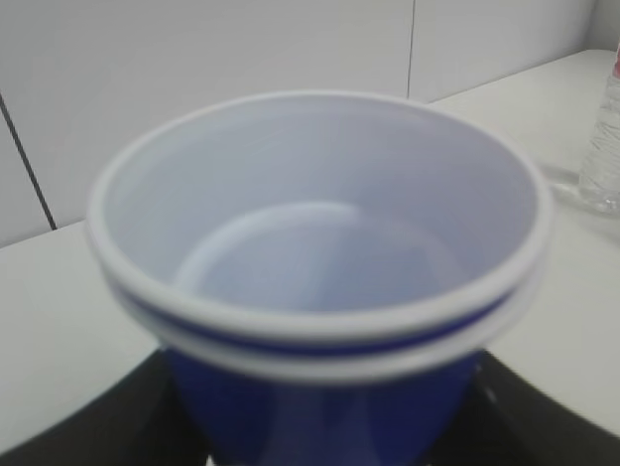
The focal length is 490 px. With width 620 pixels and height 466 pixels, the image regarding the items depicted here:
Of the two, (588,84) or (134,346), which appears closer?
(134,346)

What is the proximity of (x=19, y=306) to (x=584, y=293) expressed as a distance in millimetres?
394

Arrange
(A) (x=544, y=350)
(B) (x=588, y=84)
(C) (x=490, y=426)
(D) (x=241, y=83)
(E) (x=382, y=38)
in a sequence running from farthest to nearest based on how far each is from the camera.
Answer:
1. (B) (x=588, y=84)
2. (E) (x=382, y=38)
3. (D) (x=241, y=83)
4. (A) (x=544, y=350)
5. (C) (x=490, y=426)

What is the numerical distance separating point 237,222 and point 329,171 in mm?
26

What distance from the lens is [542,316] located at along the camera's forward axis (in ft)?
1.07

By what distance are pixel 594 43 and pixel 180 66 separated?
65.9 centimetres

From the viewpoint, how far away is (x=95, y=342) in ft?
1.05

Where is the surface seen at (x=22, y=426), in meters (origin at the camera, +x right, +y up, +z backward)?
(-0.158, -0.106, -0.273)

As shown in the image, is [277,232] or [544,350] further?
[544,350]

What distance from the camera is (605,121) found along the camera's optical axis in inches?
14.93

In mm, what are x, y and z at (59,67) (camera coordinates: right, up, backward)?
(-190, 126, -368)

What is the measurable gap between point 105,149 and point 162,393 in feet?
1.25

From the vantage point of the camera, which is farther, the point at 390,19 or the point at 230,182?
the point at 390,19

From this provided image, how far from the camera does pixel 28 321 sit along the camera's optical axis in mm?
337

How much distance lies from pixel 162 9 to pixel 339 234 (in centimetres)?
34.1

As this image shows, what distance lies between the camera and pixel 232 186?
4.59 inches

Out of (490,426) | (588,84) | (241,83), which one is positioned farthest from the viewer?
(588,84)

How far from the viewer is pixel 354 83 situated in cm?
53.4

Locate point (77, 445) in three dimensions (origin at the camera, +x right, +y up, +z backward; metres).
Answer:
(-0.031, -0.028, -0.067)

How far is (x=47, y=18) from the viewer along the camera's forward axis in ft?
1.14

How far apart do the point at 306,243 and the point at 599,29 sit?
810mm

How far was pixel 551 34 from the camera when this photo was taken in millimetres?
697

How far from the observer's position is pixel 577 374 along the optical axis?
28.8 centimetres
